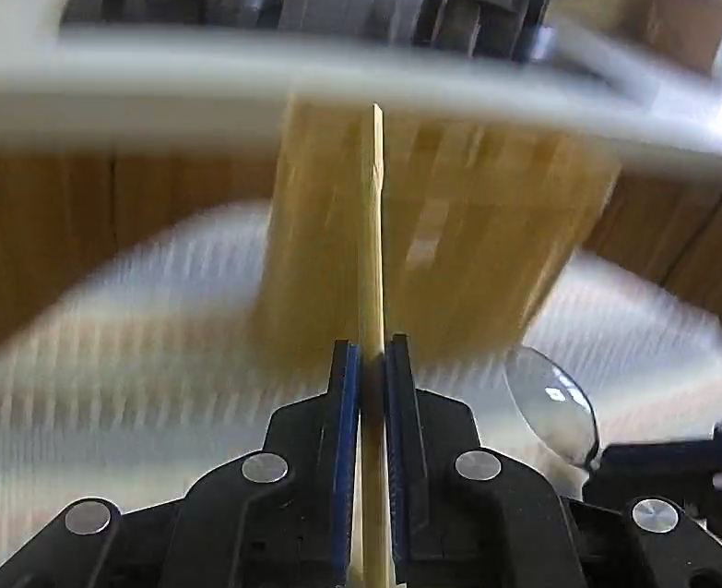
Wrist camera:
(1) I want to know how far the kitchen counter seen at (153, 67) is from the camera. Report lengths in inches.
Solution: The distance between the lens and the kitchen counter seen at (153, 67) is 14.0 inches.
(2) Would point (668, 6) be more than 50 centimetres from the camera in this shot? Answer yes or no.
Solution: Yes.
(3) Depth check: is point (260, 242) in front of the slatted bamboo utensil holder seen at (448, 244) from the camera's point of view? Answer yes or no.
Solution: No.
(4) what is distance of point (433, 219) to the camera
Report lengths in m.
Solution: The estimated depth of point (433, 219) from the camera is 0.270 metres.
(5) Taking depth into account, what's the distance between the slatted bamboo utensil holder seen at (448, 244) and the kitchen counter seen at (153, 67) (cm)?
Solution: Measured in 3D, the distance from the slatted bamboo utensil holder seen at (448, 244) to the kitchen counter seen at (153, 67) is 24.2 centimetres.
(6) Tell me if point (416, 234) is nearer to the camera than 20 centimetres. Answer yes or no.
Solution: No.
